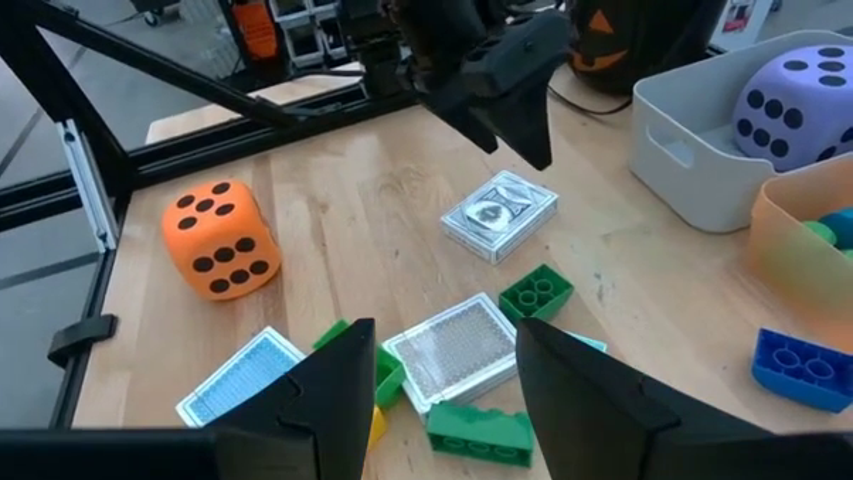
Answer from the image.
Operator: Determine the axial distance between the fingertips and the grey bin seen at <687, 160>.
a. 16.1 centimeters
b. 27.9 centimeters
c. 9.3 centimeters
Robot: b. 27.9 centimeters
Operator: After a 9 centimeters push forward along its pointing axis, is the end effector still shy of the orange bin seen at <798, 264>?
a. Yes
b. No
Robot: a. Yes
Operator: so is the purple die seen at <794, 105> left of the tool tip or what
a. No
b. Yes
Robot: a. No
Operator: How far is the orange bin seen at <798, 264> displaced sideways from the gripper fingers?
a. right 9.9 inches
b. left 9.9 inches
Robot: a. right 9.9 inches
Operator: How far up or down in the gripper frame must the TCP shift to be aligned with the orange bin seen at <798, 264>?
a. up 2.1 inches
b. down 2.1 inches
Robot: b. down 2.1 inches
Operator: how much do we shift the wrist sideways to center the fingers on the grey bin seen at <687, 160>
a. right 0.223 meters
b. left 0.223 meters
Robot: a. right 0.223 meters
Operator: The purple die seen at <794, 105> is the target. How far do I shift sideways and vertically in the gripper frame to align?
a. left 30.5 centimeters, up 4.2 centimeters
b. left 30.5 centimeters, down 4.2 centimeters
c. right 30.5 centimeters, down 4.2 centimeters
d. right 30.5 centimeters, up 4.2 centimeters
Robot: d. right 30.5 centimeters, up 4.2 centimeters
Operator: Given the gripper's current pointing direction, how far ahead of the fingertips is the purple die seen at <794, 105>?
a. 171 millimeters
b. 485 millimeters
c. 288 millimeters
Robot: c. 288 millimeters
